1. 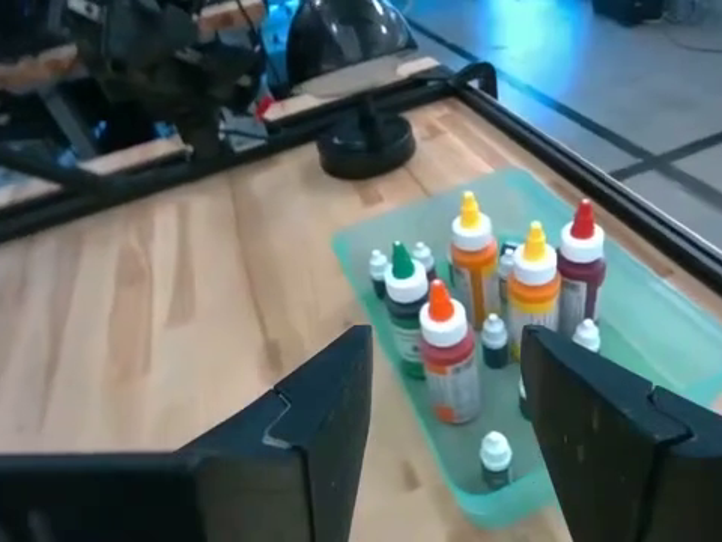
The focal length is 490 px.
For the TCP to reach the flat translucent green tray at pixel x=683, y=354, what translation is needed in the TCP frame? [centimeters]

17.0 cm to the right, 11.0 cm down, 18.8 cm forward.

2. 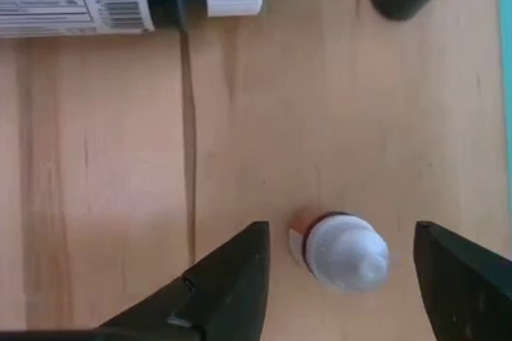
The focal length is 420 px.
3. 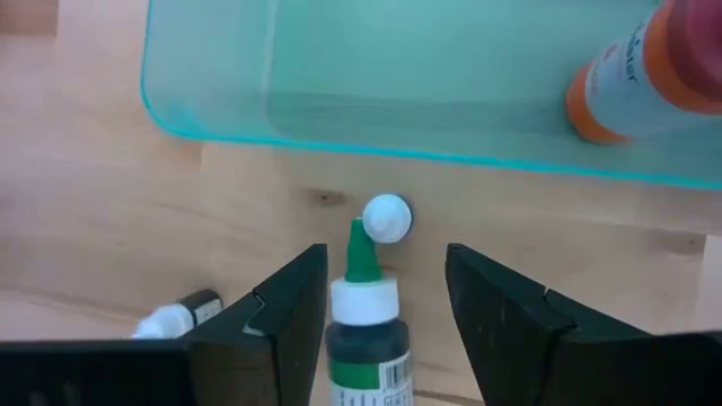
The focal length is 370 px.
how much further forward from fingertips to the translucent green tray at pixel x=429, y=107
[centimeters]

Approximately 7.1 cm.

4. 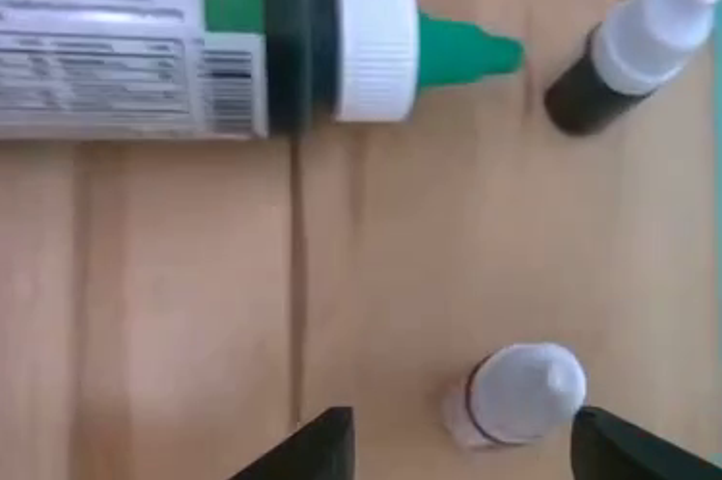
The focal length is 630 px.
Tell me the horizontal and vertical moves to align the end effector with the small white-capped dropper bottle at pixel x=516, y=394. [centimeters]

0.7 cm to the right, 0.5 cm up.

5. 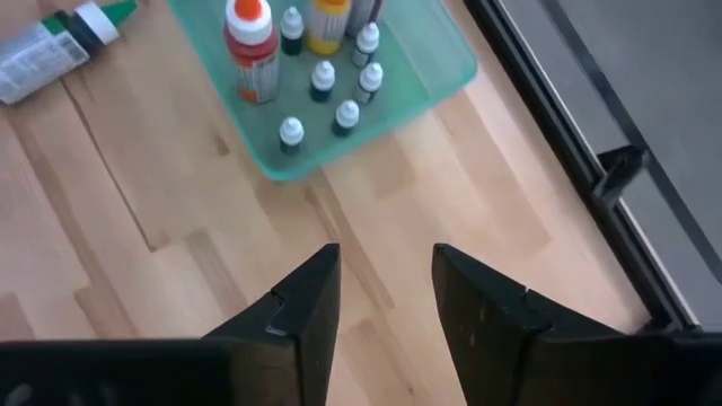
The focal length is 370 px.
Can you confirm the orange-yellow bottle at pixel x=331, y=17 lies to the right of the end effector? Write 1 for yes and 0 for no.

0

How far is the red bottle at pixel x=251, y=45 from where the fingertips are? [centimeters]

Approximately 18.9 cm.

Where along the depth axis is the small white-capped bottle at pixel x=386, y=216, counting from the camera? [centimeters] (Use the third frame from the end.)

Approximately 13.6 cm.

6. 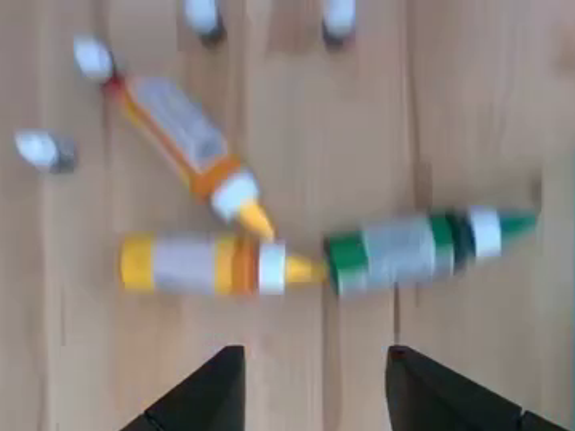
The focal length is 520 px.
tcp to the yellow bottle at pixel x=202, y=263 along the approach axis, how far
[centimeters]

Approximately 18.0 cm.

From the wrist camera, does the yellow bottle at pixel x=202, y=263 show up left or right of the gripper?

Left.

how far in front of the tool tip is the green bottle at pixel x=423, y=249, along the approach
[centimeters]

Approximately 17.4 cm.

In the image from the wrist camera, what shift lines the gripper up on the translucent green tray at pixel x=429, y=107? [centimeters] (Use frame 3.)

1.9 cm to the right, 3.8 cm up.

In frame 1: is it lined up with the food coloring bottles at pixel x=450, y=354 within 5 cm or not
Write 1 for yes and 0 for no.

0

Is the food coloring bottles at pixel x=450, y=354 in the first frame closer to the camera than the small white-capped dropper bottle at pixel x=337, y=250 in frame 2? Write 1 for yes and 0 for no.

0

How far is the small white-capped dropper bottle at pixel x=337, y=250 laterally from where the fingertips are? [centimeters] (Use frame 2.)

0.5 cm to the left.

